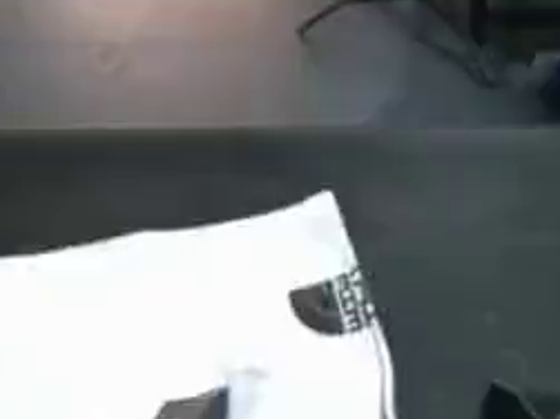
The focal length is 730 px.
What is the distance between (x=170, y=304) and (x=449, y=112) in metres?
1.793

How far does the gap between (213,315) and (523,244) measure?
118 mm

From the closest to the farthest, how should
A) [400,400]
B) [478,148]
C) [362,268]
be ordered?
[400,400] → [362,268] → [478,148]

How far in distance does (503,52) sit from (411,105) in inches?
15.87

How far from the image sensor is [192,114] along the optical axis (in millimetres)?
2076

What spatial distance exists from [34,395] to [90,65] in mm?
2243

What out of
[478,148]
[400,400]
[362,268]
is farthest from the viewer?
[478,148]

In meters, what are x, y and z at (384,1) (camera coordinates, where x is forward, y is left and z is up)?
(2.542, -0.371, 0.728)

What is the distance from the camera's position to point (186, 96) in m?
2.157

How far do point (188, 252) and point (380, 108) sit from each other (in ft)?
5.874

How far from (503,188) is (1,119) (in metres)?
2.079

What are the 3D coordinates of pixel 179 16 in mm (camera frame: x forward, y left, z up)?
(2582, 345, 672)

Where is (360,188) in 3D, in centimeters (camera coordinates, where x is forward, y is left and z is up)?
(30.3, -3.4, 0.9)

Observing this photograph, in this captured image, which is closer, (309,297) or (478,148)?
(309,297)

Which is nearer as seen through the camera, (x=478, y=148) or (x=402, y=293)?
(x=402, y=293)

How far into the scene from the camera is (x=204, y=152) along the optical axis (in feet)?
1.093

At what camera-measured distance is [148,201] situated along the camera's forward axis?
307 mm

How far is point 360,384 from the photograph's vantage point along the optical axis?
22.2 centimetres

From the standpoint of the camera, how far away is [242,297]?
0.840ft

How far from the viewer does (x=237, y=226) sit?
28.4 centimetres

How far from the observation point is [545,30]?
2.270 metres

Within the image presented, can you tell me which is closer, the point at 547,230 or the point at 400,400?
the point at 400,400

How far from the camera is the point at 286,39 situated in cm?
237.8
